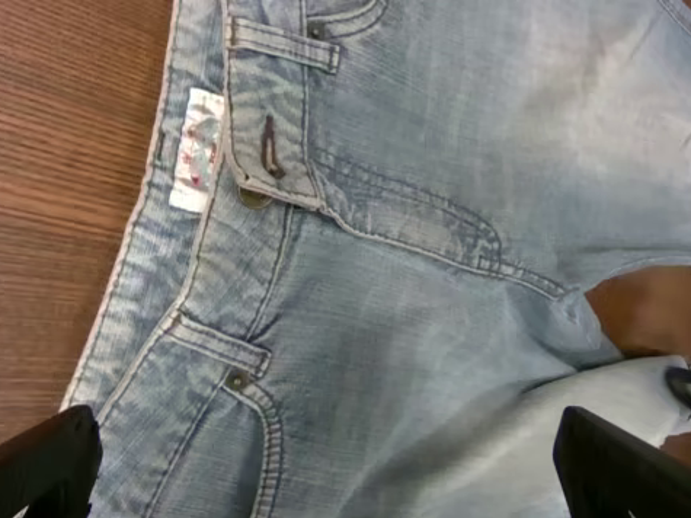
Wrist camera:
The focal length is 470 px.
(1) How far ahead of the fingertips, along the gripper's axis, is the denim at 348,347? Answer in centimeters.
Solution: 13.7
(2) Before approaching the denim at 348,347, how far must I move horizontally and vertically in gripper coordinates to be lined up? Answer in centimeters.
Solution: right by 1.0, down by 7.9
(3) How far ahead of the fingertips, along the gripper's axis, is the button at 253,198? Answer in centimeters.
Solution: 13.1
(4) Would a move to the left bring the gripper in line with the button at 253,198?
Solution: Yes
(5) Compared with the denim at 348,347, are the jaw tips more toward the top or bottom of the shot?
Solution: Bottom
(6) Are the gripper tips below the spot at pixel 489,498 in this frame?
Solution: No
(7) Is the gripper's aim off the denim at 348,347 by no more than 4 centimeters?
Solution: No
